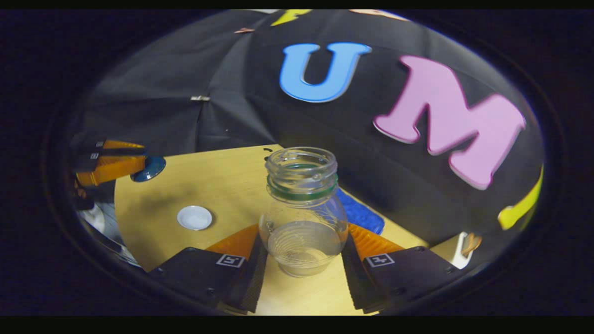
point [284, 262] or point [236, 91] farther away	point [236, 91]
depth reading for point [387, 204] (mm)	498
real distance point [266, 243] to point [321, 257] (mm)	39
line length point [387, 204] to point [284, 262] (mm)	521
